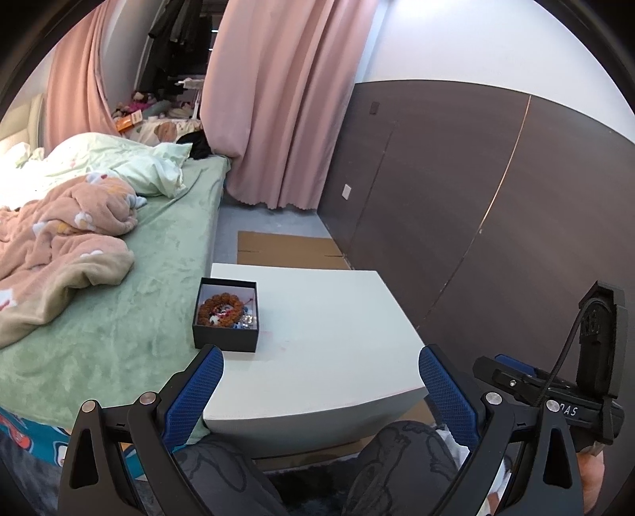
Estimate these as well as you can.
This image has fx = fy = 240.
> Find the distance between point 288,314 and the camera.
0.48 m
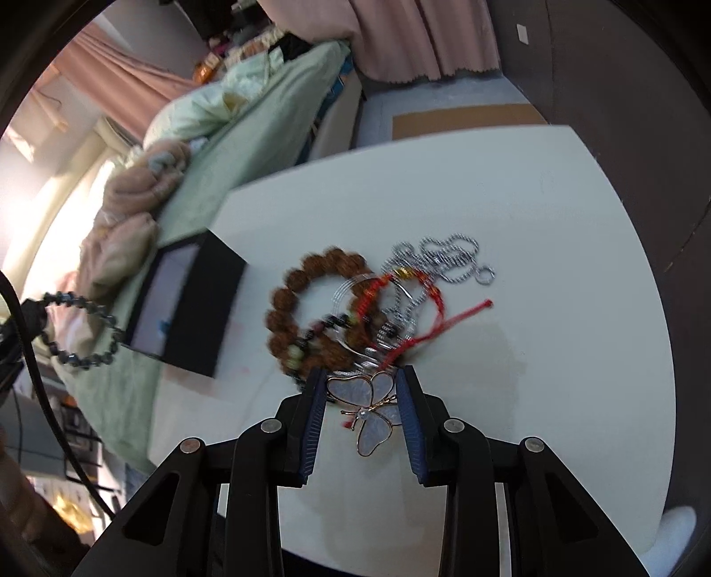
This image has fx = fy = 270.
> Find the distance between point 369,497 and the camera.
0.13 m
